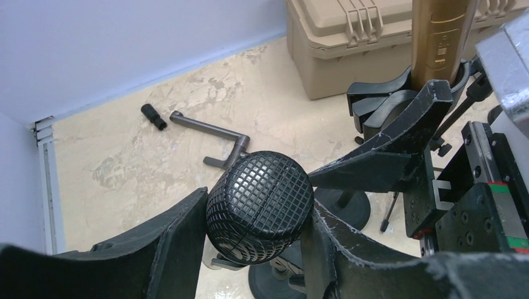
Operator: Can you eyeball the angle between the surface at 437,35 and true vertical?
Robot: 13°
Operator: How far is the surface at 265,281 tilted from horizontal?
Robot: 2°
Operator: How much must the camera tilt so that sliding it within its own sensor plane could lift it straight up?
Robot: 61°
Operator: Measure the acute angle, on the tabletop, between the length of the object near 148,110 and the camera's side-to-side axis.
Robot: 44°
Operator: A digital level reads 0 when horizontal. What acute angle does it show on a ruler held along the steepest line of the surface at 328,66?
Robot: 86°
